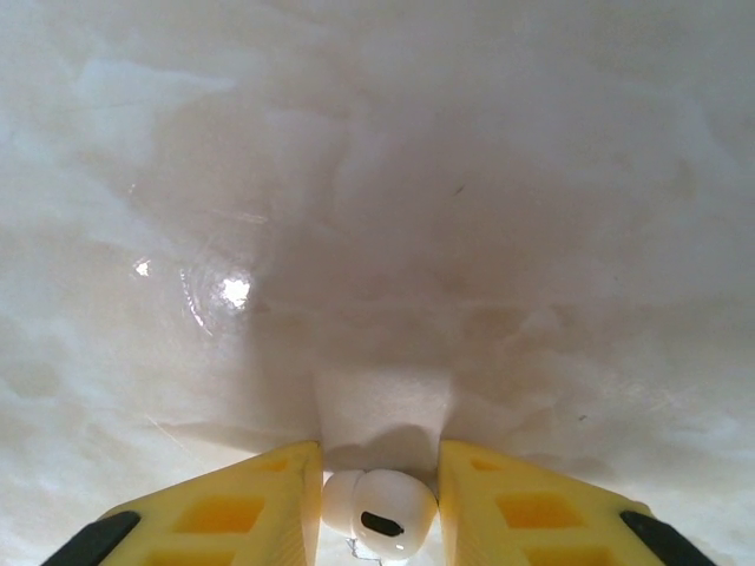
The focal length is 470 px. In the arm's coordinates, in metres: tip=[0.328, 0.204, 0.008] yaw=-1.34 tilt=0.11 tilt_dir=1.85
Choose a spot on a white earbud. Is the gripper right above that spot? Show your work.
White earbud: at (381, 507)
Where the gripper would land: (380, 463)
Offset right in the picture: about 0.001 m
Offset up in the picture: about -0.004 m
Picture right, in the arm's axes = (cos(yaw), sin(yaw)) = (cos(-1.34), sin(-1.34)) = (0.229, -0.973)
Picture up, in the arm's axes = (-sin(yaw), cos(yaw)) = (0.973, 0.229)
Move = offset right * picture right + offset up * picture up = 0.001 * (0.229, -0.973) + (-0.004) * (0.973, 0.229) = (-0.004, -0.002) m
Target = tip + move = (0.328, 0.204) + (-0.004, -0.002) = (0.324, 0.202) m
Distance to move = sqrt((-0.004)^2 + (-0.002)^2) = 0.004 m
Lined up (within 0.02 m)? 0.004 < 0.02, so yes
